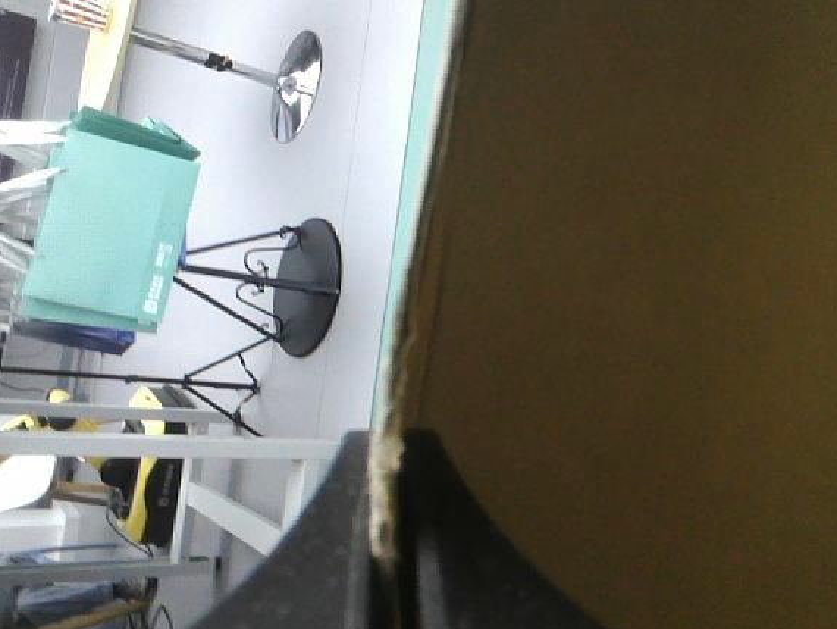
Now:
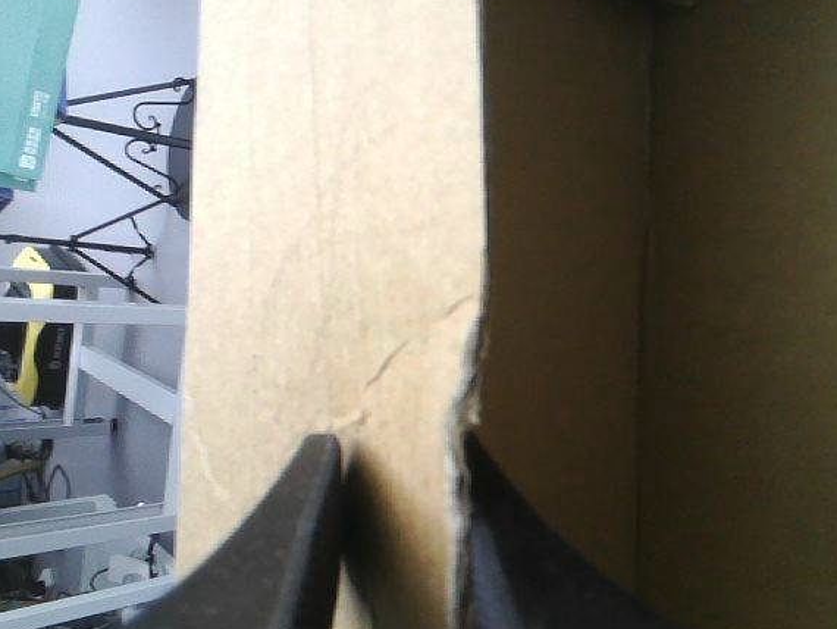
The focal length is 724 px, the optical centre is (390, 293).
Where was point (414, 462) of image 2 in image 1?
moved
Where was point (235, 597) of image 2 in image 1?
on the gripper
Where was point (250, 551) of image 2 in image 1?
on the gripper
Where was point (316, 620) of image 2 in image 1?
on the gripper
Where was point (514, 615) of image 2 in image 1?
on the gripper
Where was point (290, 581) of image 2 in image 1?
on the gripper
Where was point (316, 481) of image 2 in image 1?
on the gripper
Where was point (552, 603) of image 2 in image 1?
on the gripper
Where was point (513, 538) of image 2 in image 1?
on the gripper
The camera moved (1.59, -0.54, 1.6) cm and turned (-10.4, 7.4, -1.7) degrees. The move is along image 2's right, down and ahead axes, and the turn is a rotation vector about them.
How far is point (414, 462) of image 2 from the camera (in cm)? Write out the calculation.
Same point in image 1: it moved, so can't triangulate
Depth ≈ 9.2 cm
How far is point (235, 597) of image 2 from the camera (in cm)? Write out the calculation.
Same point in image 1: it moves with the camera, so can't triangulate
Depth ≈ 7.1 cm
